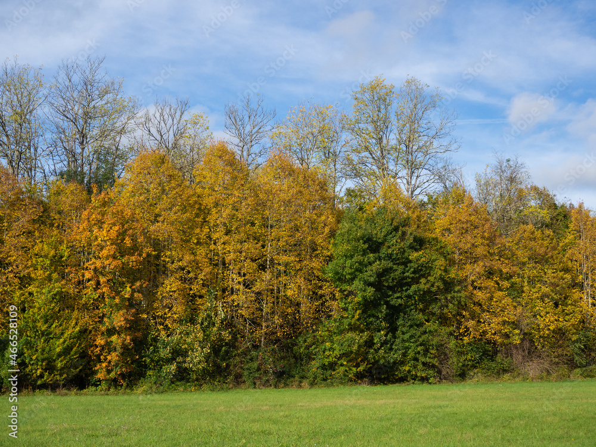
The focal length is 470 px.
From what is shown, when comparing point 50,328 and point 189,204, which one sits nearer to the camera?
point 50,328

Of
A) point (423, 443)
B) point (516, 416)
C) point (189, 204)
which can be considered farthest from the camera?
point (189, 204)

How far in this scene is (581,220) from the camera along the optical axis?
127 ft

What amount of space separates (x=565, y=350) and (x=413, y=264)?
14353mm

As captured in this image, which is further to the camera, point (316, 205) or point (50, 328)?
point (316, 205)

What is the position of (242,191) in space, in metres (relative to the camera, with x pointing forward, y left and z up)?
(33.47, 3.99, 2.28)

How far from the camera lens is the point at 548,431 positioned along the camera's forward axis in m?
14.8

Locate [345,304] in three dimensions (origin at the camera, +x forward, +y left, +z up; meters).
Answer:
(32.50, -3.34, -5.66)

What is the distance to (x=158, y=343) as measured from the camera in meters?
29.8

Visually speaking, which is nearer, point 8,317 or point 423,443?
point 423,443

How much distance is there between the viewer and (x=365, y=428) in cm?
1570

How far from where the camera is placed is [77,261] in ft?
97.5

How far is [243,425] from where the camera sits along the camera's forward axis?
53.6ft

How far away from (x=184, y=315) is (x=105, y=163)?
74.4 feet

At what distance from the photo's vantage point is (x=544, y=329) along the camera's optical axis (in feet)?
117

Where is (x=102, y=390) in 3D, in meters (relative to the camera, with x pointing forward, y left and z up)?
(28.02, 11.74, -9.99)

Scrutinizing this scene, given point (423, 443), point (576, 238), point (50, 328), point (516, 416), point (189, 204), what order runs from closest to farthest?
point (423, 443) → point (516, 416) → point (50, 328) → point (189, 204) → point (576, 238)

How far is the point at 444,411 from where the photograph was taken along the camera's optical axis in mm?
18984

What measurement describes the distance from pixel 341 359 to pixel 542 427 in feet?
57.7

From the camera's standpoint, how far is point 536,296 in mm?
35781

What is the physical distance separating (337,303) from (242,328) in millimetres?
6905

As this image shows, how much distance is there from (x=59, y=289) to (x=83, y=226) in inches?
164

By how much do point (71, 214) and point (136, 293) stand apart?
26.8 feet
